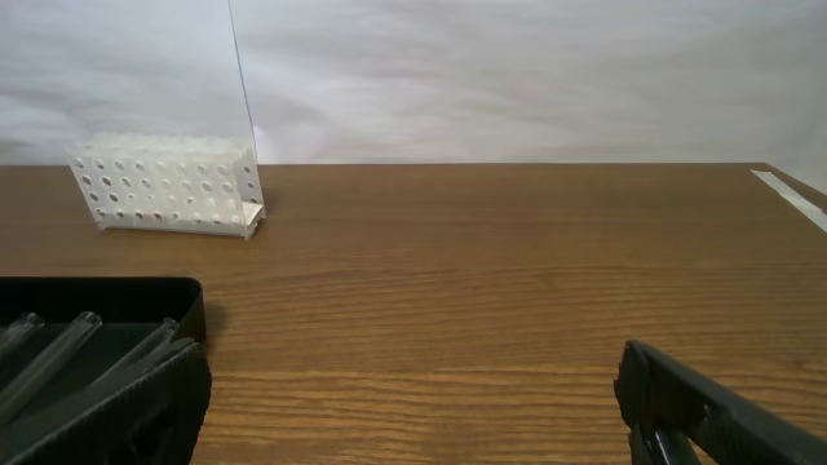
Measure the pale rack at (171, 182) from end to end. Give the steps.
Physical size ≈ 18.6 cm
Endpoints: (76, 177), (260, 189)
Size in the image = sqrt((260 - 76)^2 + (189 - 177)^2) = 184 px
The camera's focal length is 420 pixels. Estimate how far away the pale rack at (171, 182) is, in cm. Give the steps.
Distance = focal length * physical size / size in the image = 420 * 18.6 / 184 = 42.5 cm
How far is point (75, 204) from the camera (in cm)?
51.6
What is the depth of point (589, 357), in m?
0.322
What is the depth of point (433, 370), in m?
0.309
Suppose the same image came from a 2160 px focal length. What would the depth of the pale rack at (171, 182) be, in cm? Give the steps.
Distance = focal length * physical size / size in the image = 2160 * 18.6 / 184 = 218.3 cm
